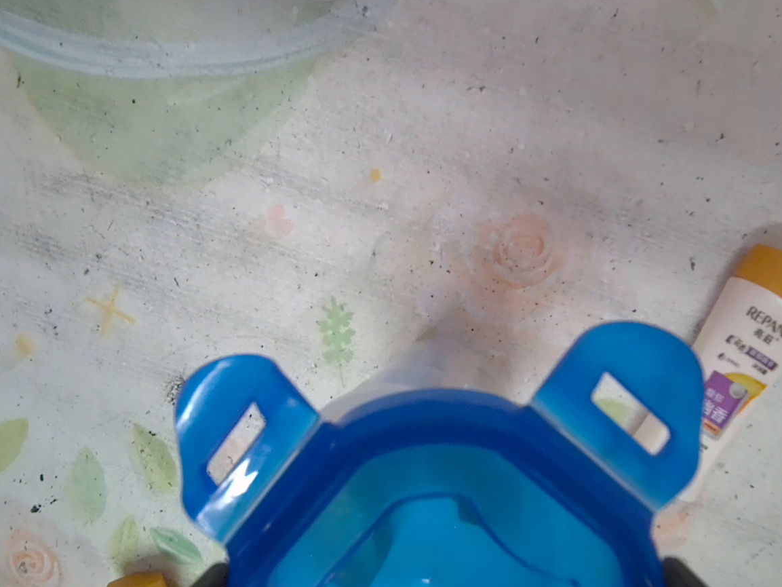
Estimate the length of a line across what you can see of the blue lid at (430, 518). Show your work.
True span ~ 8.7 cm
Edges: (198, 523), (652, 514)
Span in the image = sqrt((652 - 198)**2 + (523 - 514)**2) = 454 px
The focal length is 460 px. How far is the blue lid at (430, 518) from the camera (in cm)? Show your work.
Distance = focal length * true span / span in the image = 460 * 8.7 / 454 = 8.8 cm
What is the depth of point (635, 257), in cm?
23.8
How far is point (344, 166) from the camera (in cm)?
24.8
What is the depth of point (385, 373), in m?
0.259
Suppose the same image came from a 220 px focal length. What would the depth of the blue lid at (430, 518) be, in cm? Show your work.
Distance = focal length * true span / span in the image = 220 * 8.7 / 454 = 4.2 cm
